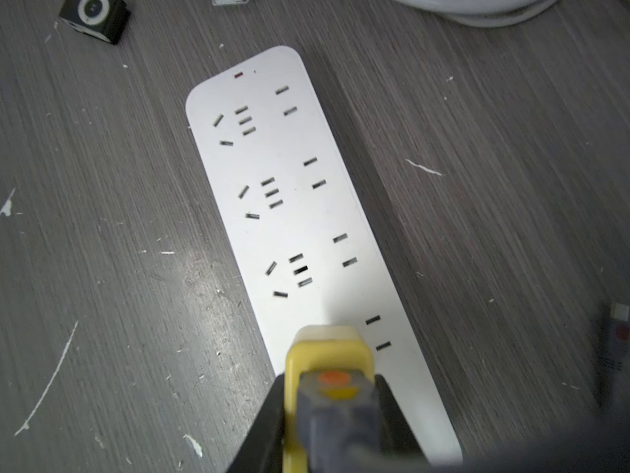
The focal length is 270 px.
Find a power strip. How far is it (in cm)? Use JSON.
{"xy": [316, 276], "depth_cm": 13.8}
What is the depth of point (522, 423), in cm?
14.9
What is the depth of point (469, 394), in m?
0.153
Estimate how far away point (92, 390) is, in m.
0.175
